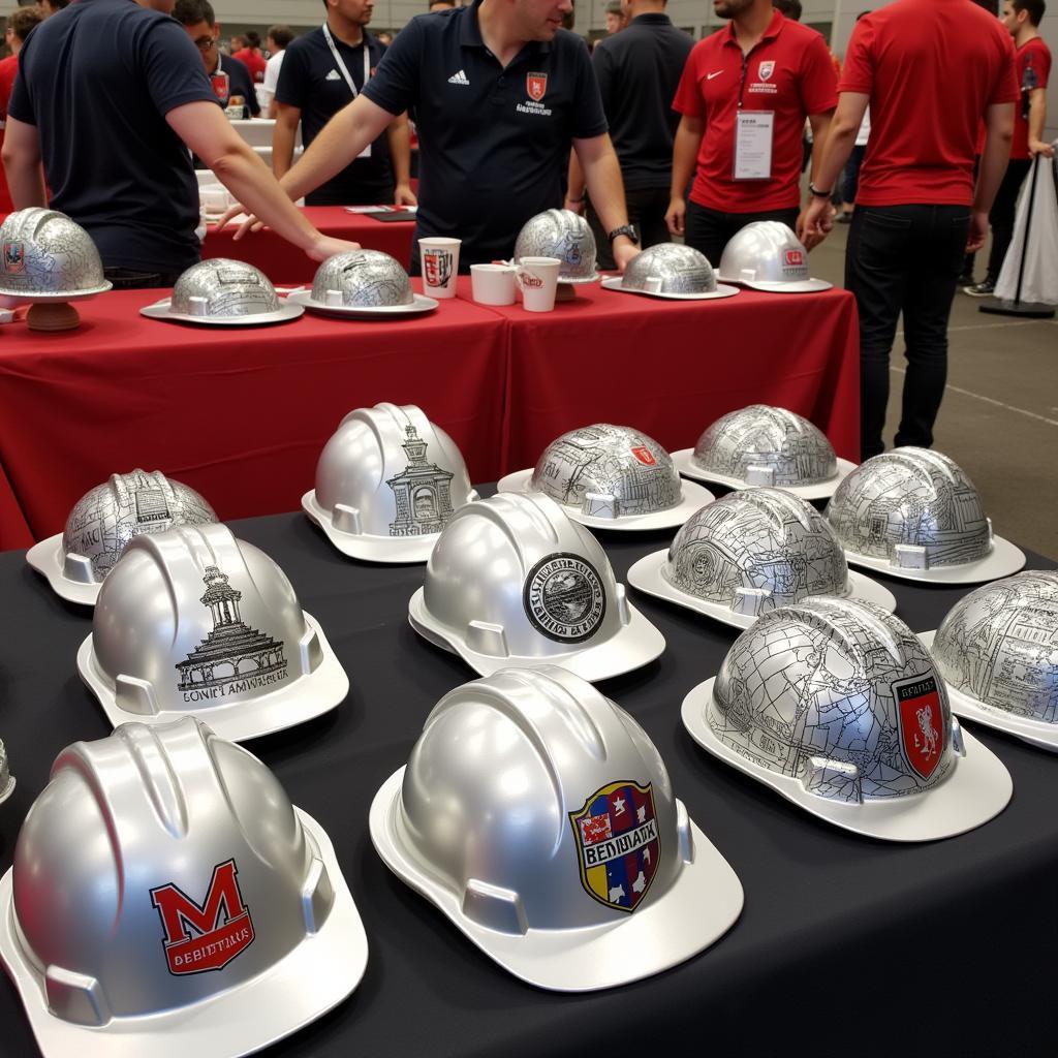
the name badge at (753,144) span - 0.16 meters
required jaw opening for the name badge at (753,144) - 0.08 meters
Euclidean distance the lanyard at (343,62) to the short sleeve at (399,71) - 1.00 meters
